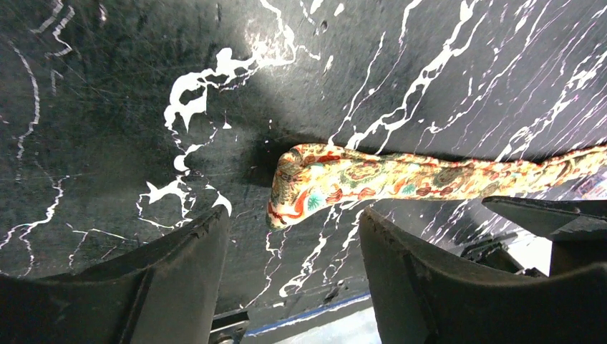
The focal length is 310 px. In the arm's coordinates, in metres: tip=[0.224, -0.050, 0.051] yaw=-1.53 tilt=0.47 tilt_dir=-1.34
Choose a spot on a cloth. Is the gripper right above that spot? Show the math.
Cloth: at (327, 175)
Where the gripper would land: (286, 201)
Gap right in the image ≈ 0.029 m
Gap up in the image ≈ -0.002 m
Image right, in the arm's axes = (cos(yaw), sin(yaw)) = (cos(-1.53), sin(-1.53)) = (0.041, -0.999)
Image up, in the arm's axes = (-sin(yaw), cos(yaw)) = (0.999, 0.041)
Move = gap right × image right + gap up × image up = 0.029 × (0.041, -0.999) + (-0.002) × (0.999, 0.041) = (-0.001, -0.029) m
Target = tip + move = (0.224, -0.050) + (-0.001, -0.029) = (0.223, -0.079) m
Length of the move = √((-0.001)² + (-0.029)²) = 0.029 m
Lined up (within 0.02 m)? 0.029 ≥ 0.02, so no
